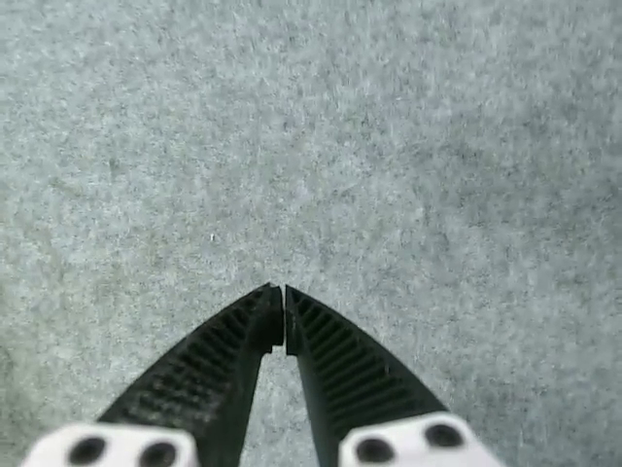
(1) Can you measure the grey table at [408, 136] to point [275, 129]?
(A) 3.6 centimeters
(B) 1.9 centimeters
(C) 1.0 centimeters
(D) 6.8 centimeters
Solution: D
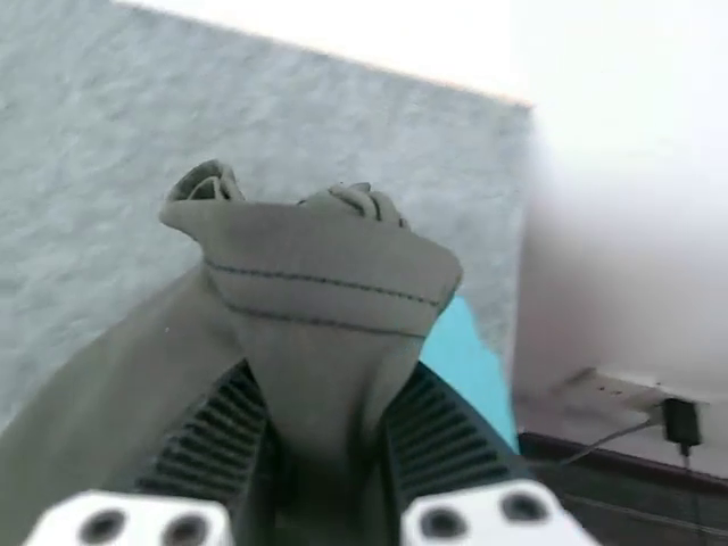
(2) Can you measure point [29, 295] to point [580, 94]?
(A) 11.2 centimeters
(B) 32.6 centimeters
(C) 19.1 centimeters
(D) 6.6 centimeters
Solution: B
